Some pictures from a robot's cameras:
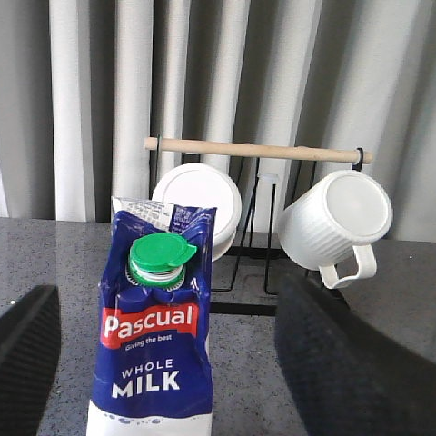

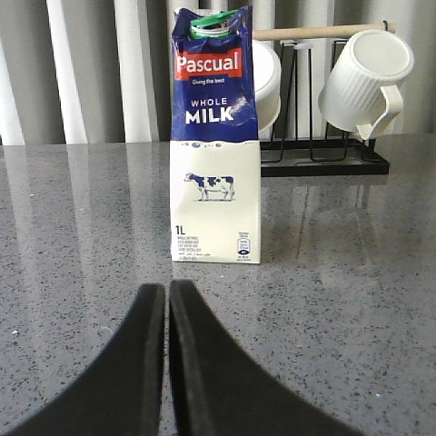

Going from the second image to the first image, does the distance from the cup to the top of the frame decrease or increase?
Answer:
Increase
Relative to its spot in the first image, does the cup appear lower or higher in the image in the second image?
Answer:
Higher
